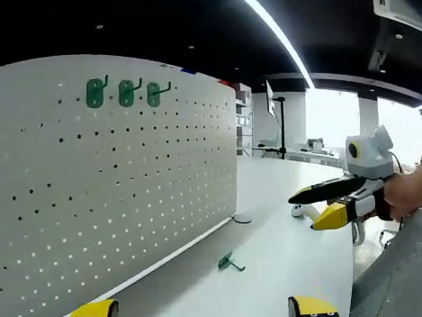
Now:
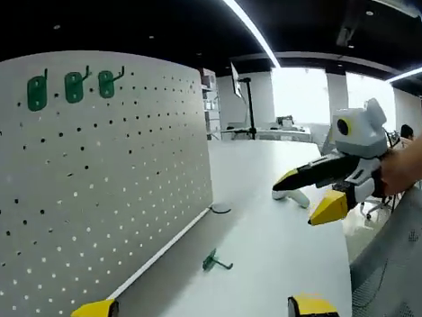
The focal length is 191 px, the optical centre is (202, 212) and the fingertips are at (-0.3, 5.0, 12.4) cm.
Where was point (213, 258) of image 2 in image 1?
[229, 259]
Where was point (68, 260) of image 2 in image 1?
[87, 245]
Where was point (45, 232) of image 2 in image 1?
[70, 217]
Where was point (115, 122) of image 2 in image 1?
[158, 129]
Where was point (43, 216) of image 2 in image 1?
[70, 202]
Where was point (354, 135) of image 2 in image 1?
[362, 158]
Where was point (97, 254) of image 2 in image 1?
[115, 244]
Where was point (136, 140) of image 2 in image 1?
[174, 147]
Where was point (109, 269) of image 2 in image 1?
[123, 260]
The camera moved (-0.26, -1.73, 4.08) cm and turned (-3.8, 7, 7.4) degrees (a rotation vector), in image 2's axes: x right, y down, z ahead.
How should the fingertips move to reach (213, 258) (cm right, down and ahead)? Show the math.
Match in image 1: (229, 259)
Lens distortion: too large to triangulate
Depth ~ 33.1 cm
Right of the camera = (x - centre x) * depth / focal length = (213 - 202) * 33.1 / 191 = 1.9 cm
Down from the camera = (y - centre y) * depth / focal length = (258 - 212) * 33.1 / 191 = 8.0 cm
From the fingertips = (right, down, depth) - fingertips = (1.9, 8.0, 33.1) - (-0.3, 5.0, 12.4) = (2.2, 3.0, 20.7) cm
Would closing now pinch that exact spot? no
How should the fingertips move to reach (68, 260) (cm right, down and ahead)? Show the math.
Match in image 1: (87, 245)
Lens distortion: too large to triangulate
Depth ~ 19.7 cm
Right of the camera ~ -17.3 cm
Down from the camera ~ 6.2 cm
From the fingertips = (right, down, depth) - fingertips = (-17.3, 6.2, 19.7) - (-0.3, 5.0, 12.4) = (-17.0, 1.2, 7.3) cm
Would closing now pinch that exact spot? no
